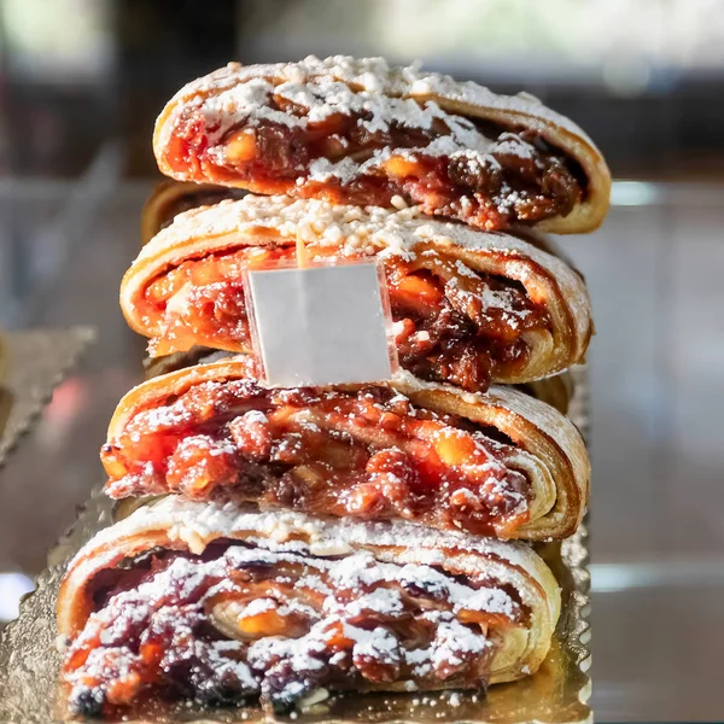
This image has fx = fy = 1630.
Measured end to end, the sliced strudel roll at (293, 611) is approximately 0.130 m.
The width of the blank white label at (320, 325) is 0.037 m.
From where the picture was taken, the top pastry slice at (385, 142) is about 0.437 m away.
